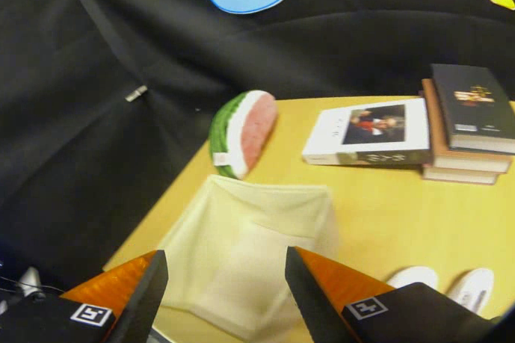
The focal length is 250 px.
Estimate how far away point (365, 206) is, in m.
0.380
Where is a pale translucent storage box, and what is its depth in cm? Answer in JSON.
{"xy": [248, 249], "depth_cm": 42.2}
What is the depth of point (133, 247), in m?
0.589
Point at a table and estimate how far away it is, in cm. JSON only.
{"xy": [413, 211], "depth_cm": 31.7}
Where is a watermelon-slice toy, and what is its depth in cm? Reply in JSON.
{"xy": [243, 133], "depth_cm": 57.4}
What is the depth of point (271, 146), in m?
0.648
